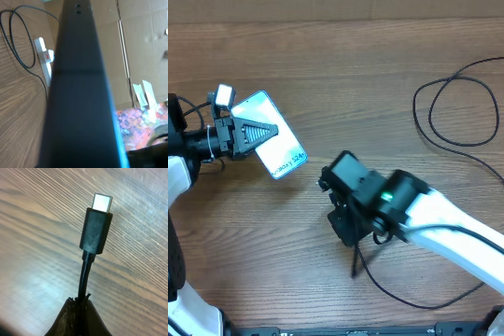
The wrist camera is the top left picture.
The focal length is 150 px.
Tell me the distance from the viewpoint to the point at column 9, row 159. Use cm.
Roughly 29.0 centimeters
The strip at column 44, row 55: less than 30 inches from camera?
Yes
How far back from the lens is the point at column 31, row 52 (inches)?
Roughly 21.0 inches
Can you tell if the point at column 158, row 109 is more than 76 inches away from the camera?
No
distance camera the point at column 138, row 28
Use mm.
Roughly 974 millimeters
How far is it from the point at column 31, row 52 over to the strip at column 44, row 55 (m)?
Roughly 0.069 meters
